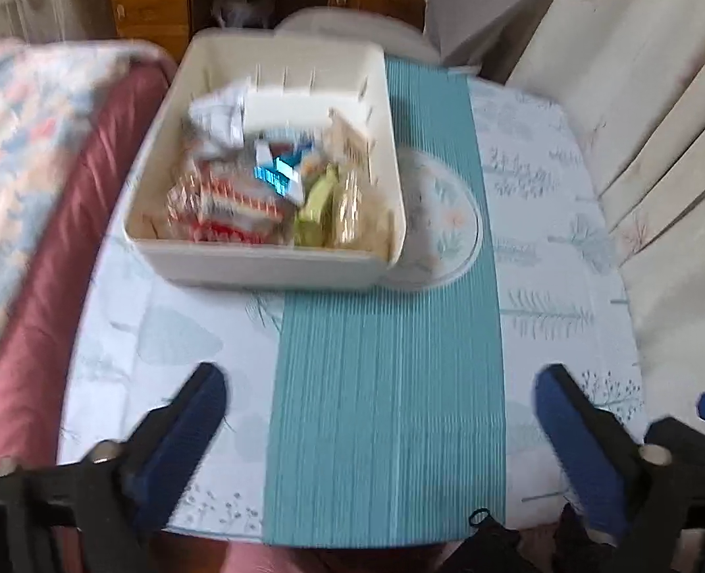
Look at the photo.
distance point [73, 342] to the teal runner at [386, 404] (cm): 52.3
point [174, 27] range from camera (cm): 116.4
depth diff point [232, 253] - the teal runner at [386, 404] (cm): -4.9
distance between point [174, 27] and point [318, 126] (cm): 121.2
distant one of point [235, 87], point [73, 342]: point [73, 342]
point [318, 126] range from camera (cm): 45.1
